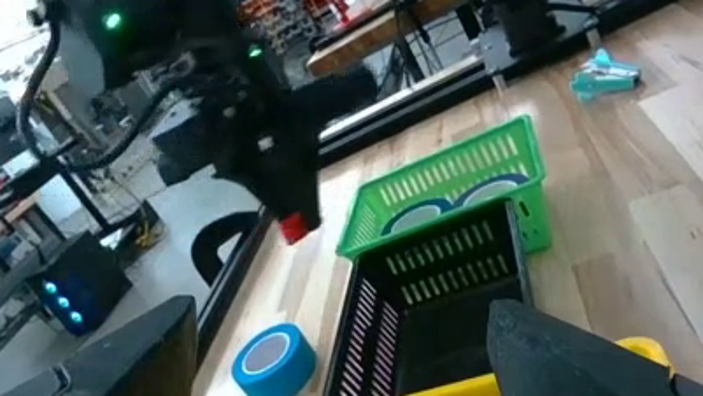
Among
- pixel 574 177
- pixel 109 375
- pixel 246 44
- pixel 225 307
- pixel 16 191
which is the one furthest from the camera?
pixel 16 191

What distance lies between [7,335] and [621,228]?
381.4 centimetres

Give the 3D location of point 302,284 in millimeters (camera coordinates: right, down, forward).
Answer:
(-48, 83, 536)

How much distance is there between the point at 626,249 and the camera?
361mm

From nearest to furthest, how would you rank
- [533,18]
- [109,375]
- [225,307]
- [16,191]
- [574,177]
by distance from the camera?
1. [109,375]
2. [574,177]
3. [225,307]
4. [533,18]
5. [16,191]

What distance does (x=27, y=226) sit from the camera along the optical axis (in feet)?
11.177

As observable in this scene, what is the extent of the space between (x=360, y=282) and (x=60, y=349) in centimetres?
335.5

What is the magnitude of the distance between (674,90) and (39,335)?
3.768 m

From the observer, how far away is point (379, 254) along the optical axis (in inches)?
15.85

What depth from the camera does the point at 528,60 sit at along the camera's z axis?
69.8 cm

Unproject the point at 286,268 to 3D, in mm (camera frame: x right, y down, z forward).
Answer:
(-69, 74, 586)

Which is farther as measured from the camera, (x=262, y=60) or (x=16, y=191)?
(x=16, y=191)

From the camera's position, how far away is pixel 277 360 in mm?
401

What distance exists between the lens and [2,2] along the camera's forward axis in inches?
159.40

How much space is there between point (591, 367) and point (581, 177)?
0.406 m

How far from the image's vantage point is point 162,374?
0.081m

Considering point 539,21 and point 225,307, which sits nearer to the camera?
point 225,307

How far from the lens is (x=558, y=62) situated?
27.39 inches

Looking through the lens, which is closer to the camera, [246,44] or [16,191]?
[246,44]

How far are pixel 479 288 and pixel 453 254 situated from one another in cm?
2.9

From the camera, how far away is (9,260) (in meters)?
3.349

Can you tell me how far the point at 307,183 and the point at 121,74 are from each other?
153 mm

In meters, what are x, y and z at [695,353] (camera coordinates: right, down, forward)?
(0.160, 0.073, 0.276)
